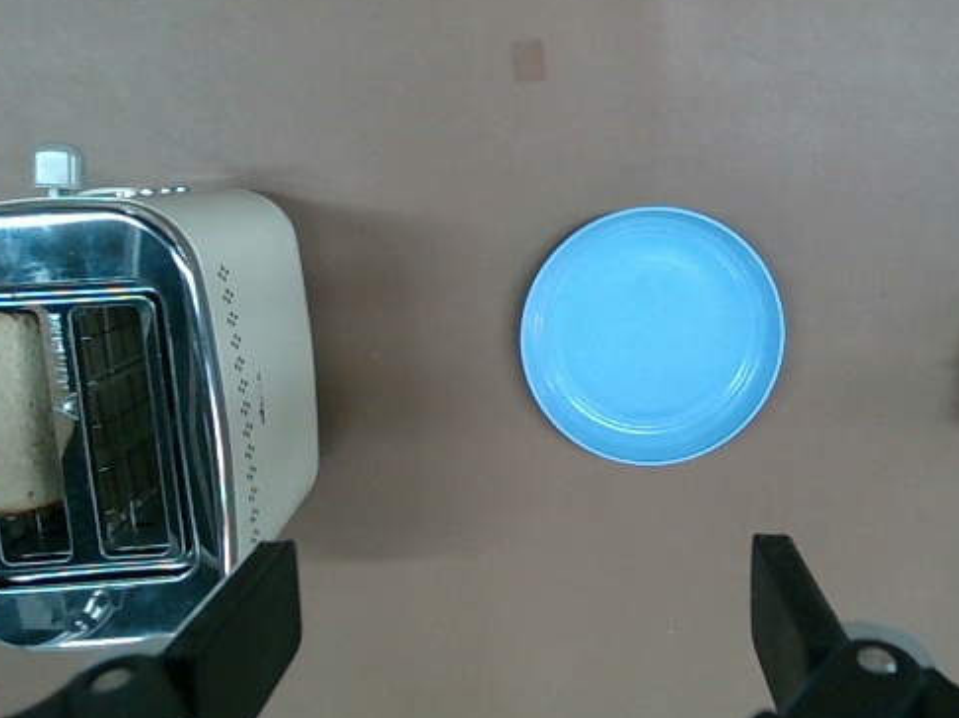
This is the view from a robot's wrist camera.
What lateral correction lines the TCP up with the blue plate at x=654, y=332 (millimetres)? 67 right
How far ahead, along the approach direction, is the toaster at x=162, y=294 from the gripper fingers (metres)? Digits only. 0.233
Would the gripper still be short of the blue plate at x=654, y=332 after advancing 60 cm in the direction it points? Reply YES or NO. NO.
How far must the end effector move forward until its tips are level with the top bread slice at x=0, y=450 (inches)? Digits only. 8.5
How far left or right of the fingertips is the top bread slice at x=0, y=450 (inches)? 11.1 left
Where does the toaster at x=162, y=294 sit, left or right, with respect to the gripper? left
